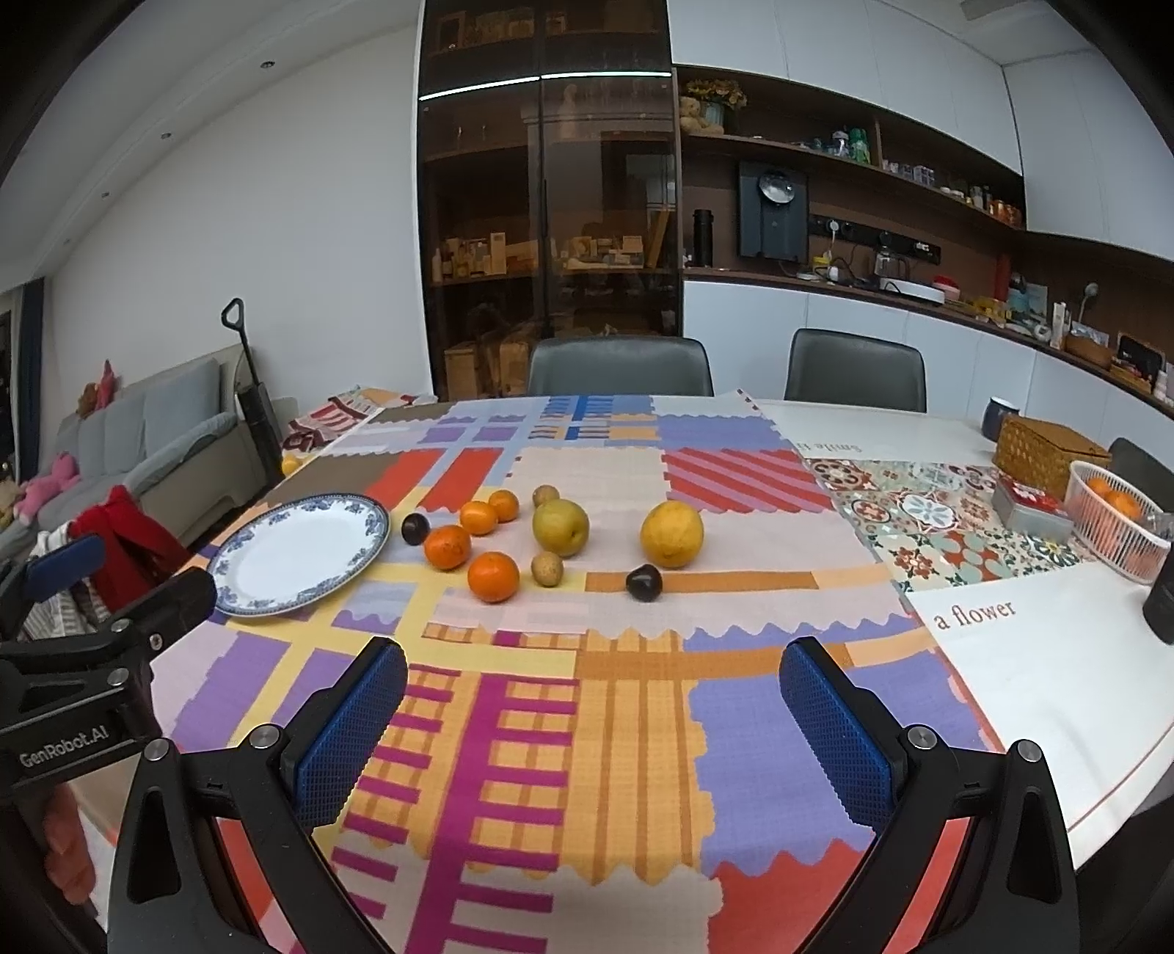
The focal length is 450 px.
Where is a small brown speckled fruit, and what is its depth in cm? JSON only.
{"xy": [548, 564], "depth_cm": 35.7}
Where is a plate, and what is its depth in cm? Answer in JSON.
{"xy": [303, 548], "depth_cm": 40.6}
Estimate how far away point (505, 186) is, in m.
1.26
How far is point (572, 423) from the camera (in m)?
0.72
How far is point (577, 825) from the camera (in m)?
0.19
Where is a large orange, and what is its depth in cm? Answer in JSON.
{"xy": [495, 577], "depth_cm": 33.5}
